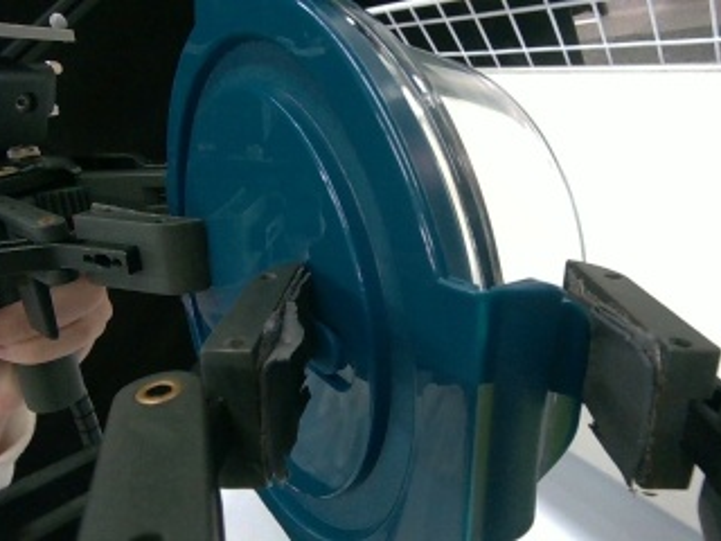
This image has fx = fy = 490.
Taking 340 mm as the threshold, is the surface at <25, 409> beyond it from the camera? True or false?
false
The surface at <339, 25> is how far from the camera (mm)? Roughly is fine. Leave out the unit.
81
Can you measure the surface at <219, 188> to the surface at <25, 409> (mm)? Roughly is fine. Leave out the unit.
195
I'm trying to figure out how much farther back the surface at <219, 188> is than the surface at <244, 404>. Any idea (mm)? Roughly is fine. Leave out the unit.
78
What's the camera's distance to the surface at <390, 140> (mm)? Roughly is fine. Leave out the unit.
74
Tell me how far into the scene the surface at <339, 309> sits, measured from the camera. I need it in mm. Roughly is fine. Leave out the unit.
91
